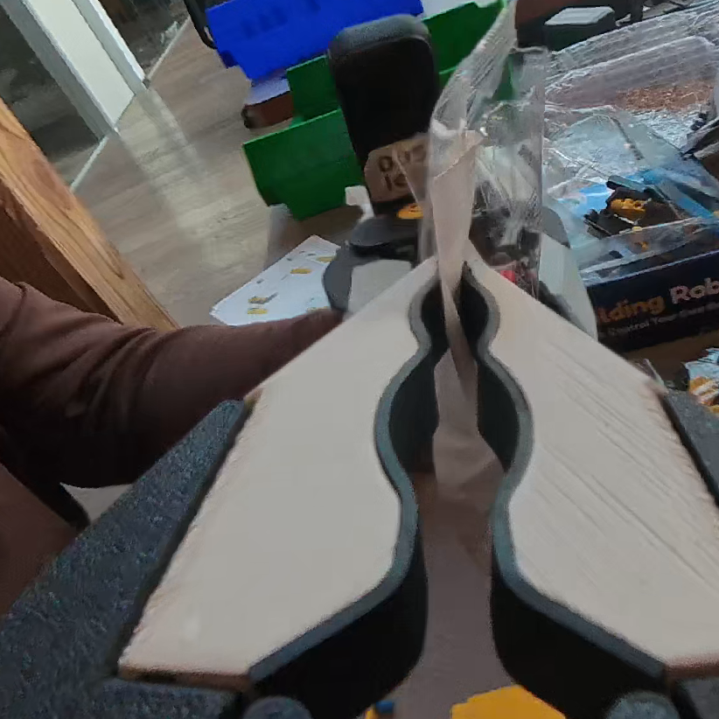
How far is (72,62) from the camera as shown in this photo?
15.912 ft

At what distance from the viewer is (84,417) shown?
493 mm

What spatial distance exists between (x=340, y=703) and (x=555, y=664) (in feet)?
0.07

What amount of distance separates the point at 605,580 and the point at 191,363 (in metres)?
0.44

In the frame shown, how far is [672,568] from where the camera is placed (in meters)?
0.07

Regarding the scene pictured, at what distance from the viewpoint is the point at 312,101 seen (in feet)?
2.92

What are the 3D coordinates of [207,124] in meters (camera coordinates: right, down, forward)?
(-0.843, -1.355, 4.190)

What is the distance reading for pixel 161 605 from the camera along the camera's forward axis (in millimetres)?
73

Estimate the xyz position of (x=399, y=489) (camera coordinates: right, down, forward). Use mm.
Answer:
(5, 15, 83)

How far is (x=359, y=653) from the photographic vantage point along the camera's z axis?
7.0cm

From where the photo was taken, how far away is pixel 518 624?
0.07 metres

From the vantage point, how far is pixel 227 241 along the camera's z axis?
2.74m

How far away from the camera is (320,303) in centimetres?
62.7

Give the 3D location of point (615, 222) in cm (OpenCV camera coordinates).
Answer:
(18.7, -9.9, 48.7)
